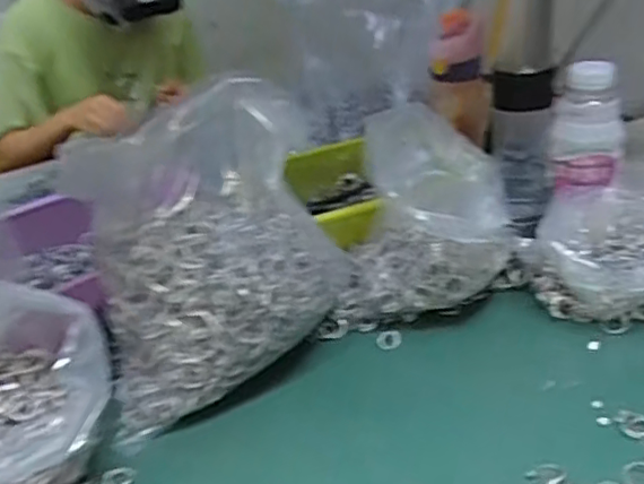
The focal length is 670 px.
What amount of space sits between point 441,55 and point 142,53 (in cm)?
64.0

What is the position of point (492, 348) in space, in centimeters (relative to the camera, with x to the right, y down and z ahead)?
(15.0, 9.4, 59.1)

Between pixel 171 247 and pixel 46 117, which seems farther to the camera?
pixel 46 117

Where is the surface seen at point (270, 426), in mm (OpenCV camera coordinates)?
(-41, 146, 528)

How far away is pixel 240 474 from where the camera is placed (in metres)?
0.489

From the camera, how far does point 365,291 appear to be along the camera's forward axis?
62.6 cm

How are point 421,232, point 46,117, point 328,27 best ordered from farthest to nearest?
1. point 46,117
2. point 328,27
3. point 421,232

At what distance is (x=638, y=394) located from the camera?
51.7 cm

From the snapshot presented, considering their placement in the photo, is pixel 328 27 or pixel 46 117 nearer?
pixel 328 27

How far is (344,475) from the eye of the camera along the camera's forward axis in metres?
0.481

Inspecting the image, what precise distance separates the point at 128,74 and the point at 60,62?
0.131m

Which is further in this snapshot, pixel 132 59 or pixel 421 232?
pixel 132 59

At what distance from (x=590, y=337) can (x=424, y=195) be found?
0.198 meters

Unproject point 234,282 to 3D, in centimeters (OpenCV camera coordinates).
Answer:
(-6.6, 3.0, 50.3)

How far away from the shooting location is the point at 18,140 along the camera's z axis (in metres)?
1.202

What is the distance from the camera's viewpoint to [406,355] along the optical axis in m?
0.591

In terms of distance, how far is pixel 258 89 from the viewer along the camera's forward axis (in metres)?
0.500

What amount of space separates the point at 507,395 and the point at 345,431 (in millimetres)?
134

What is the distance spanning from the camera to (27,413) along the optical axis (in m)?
0.467

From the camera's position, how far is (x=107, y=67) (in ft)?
4.098

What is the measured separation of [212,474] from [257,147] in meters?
0.244

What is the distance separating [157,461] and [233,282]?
150mm

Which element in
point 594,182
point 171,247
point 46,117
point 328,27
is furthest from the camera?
point 46,117
